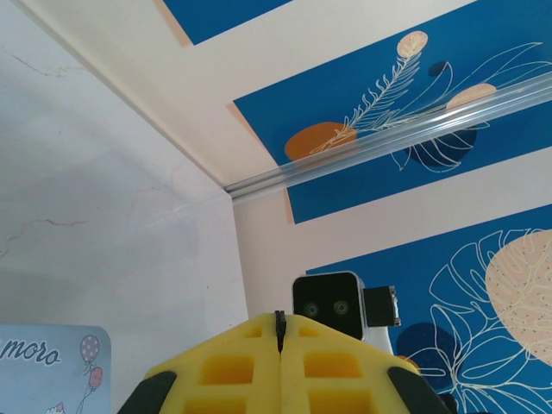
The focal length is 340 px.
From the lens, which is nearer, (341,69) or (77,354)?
(77,354)

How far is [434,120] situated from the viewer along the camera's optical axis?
73.6 centimetres

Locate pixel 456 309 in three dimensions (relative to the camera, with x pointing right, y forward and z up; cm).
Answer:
(32.9, 61.4, -18.7)

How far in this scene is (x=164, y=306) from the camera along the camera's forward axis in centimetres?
44.1

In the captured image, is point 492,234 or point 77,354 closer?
point 77,354

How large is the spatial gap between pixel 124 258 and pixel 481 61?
68.6 cm

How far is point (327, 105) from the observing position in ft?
2.145

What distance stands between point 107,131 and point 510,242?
2.301 ft

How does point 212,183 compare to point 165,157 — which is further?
point 212,183

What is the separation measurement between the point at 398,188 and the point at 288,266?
0.296m

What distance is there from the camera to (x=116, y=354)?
34.2 cm

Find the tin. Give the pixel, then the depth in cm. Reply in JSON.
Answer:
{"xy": [47, 362], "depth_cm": 19.7}

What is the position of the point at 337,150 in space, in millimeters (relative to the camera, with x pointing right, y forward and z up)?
(142, 788, 130)

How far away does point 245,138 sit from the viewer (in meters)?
0.692

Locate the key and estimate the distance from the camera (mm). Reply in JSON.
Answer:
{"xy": [278, 327], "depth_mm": 82}

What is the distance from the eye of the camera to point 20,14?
0.361 meters

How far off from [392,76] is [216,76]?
0.318m

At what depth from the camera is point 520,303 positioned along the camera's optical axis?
58.5 cm

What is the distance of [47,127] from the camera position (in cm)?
34.9
